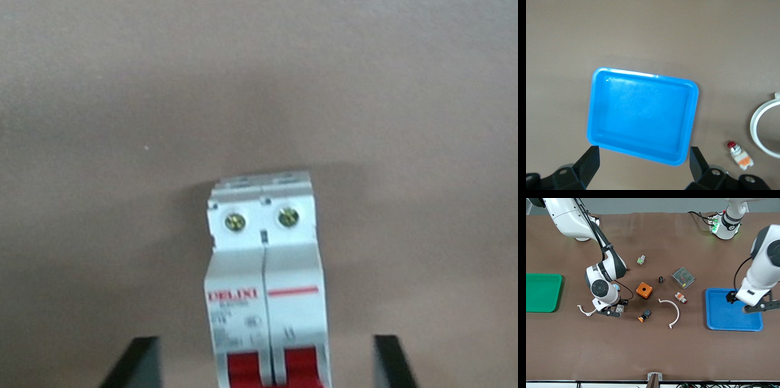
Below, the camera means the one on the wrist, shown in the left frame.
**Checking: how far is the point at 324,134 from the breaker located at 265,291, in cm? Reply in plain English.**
8 centimeters or so.

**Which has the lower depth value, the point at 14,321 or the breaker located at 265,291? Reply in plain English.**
The breaker located at 265,291 is closer.

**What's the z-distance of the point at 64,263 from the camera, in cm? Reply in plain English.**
23 centimeters.

